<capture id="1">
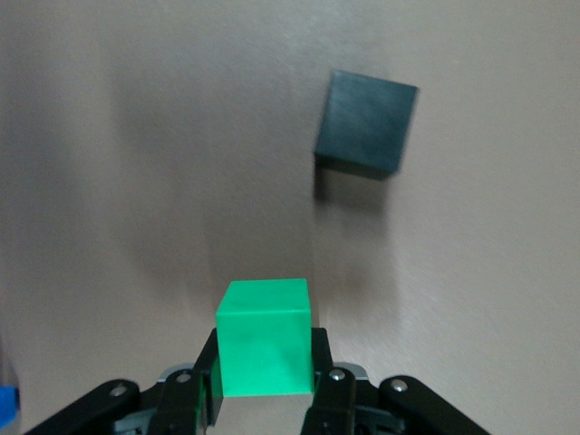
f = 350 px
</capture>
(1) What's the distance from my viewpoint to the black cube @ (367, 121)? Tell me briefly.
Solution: 13.4 cm.
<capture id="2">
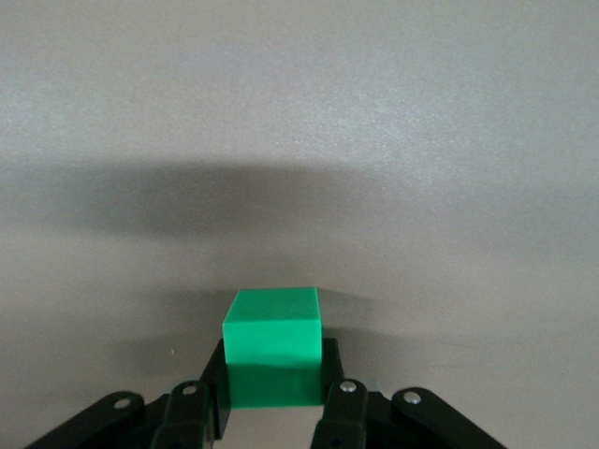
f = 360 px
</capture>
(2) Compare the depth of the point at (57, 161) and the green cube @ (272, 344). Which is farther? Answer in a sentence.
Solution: The point at (57, 161) is further away.
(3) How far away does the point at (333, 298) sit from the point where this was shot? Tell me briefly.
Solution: Depth: 15.8 cm.
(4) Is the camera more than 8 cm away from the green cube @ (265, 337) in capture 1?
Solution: yes
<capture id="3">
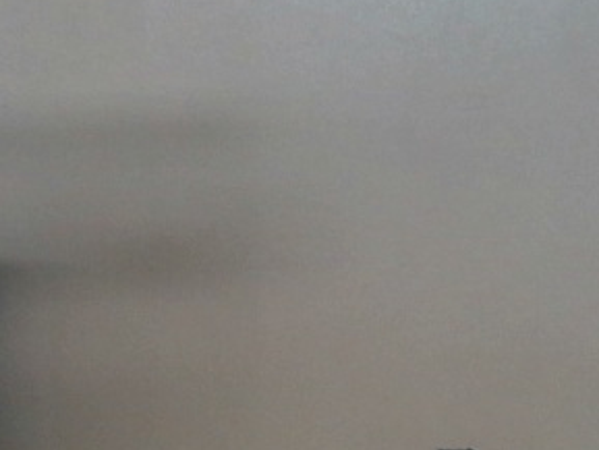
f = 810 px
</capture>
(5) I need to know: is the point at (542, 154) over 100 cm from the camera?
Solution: no
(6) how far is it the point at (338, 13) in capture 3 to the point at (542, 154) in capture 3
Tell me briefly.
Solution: Straight line: 18.5 cm.
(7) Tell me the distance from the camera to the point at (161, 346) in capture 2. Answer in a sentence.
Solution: It's 16.4 cm away.
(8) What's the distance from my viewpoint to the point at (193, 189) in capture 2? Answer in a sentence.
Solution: It's about 15.1 cm away.
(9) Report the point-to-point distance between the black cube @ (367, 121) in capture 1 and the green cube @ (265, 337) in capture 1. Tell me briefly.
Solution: Straight line: 8.9 cm.
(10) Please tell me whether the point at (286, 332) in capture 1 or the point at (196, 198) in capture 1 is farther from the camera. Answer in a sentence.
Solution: The point at (196, 198) in capture 1 is the more distant one.
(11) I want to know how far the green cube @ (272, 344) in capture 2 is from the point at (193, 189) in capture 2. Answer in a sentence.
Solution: It's about 7.1 cm.
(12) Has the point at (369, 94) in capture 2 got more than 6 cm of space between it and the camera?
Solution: yes
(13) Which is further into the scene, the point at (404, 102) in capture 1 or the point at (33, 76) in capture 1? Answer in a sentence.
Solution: My answer is the point at (33, 76) in capture 1.
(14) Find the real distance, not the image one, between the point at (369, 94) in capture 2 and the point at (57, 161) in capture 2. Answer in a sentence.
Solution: I get 13.1 cm.
